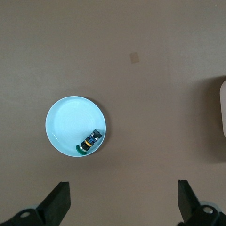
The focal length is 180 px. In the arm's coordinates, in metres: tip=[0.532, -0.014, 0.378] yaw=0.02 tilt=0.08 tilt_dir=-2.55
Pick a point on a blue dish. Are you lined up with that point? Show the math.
Blue dish: pixel (75, 125)
Where the gripper would land: (141, 119)
Error right in the image ~ -0.202 m
Error up in the image ~ -0.020 m
Image right, in the arm's axes = (cos(yaw), sin(yaw)) = (cos(0.02), sin(0.02)) = (1.000, 0.020)
Image up, in the arm's axes = (-sin(yaw), cos(yaw)) = (-0.020, 1.000)
Move = error right * image right + error up * image up = -0.202 * (1.000, 0.020) + (-0.020) * (-0.020, 1.000) = (-0.202, -0.024) m
New position = tip + move = (0.532, -0.014) + (-0.202, -0.024) = (0.330, -0.038) m
Distance to move = sqrt((-0.202)**2 + (-0.024)**2) = 0.203 m
Lined up (within 0.02 m)? 0.203 >= 0.02, so no
